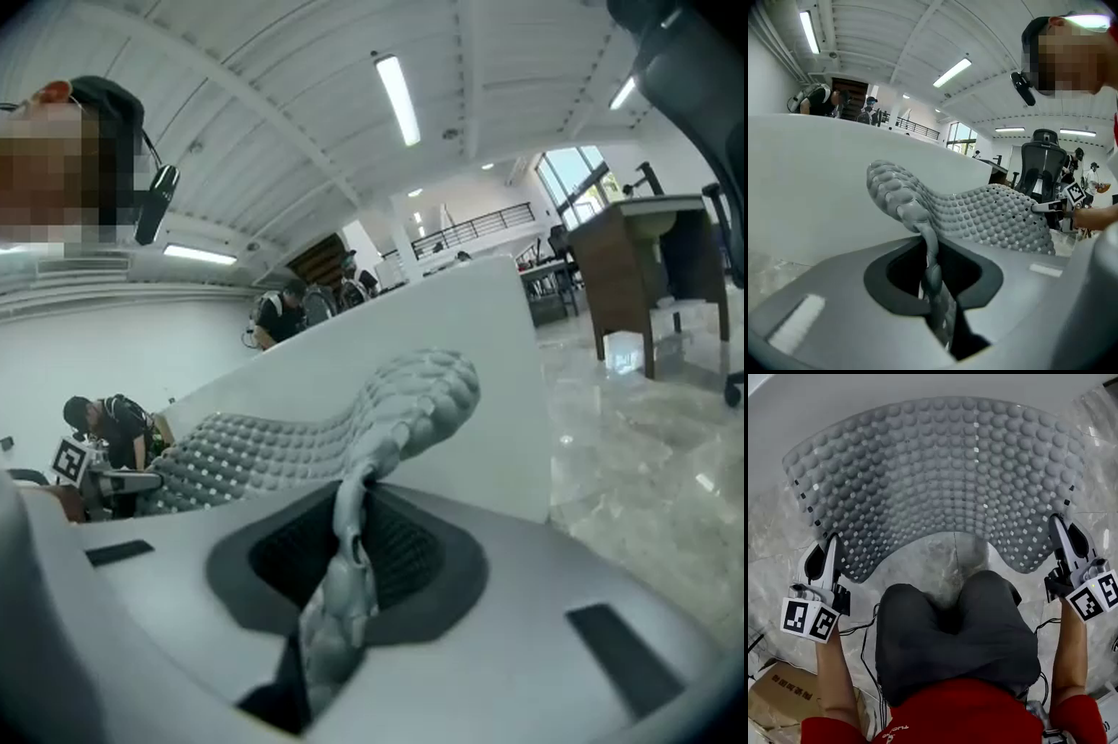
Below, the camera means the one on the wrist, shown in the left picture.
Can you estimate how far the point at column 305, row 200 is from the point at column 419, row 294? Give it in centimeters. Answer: 366.0
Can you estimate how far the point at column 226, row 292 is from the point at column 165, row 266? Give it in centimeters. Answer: 137.3
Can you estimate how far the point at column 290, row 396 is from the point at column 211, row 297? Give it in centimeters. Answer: 460.7
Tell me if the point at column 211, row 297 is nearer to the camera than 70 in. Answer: No.
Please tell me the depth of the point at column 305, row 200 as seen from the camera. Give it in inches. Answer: 109.7
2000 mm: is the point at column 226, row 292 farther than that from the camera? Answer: Yes.
